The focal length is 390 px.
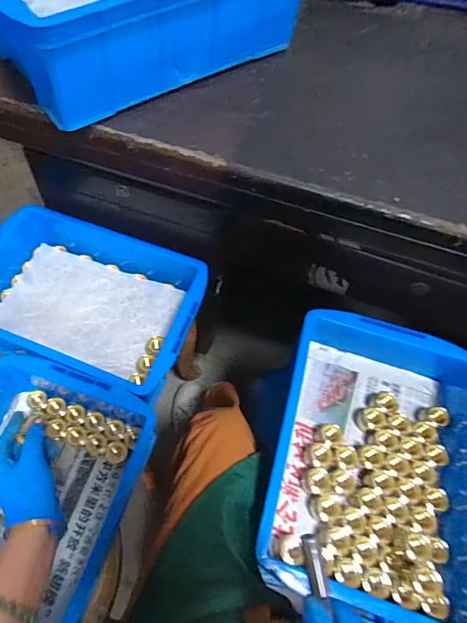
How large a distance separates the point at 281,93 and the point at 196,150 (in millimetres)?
140

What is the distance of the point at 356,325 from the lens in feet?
1.973

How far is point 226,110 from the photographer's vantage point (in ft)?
1.516

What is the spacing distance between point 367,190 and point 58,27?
32.9cm

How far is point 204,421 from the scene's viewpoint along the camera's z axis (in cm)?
53.3

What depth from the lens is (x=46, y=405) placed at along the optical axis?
55.4cm

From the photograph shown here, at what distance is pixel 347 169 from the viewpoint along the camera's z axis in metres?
0.438

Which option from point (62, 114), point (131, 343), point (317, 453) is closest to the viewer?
point (62, 114)

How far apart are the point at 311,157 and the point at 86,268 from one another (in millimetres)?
423

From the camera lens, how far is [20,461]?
39.7 cm

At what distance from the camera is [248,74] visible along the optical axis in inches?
19.84

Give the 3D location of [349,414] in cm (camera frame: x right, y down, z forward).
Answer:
(16.3, 15.1, 59.5)

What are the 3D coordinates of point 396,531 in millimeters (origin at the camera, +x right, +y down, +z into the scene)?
(188, 262, 489)

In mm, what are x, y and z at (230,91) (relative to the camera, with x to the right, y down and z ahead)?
(-7, -263, 481)

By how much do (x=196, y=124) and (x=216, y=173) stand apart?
68mm

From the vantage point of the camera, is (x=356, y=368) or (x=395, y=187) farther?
(x=356, y=368)

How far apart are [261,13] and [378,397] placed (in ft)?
1.699

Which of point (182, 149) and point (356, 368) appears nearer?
point (182, 149)

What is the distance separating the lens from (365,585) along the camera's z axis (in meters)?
0.469

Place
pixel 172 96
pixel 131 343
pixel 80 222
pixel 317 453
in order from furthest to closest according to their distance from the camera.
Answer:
1. pixel 80 222
2. pixel 131 343
3. pixel 317 453
4. pixel 172 96

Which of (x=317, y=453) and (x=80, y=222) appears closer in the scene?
(x=317, y=453)

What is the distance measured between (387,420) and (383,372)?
0.083 meters

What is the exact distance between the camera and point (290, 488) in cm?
53.0
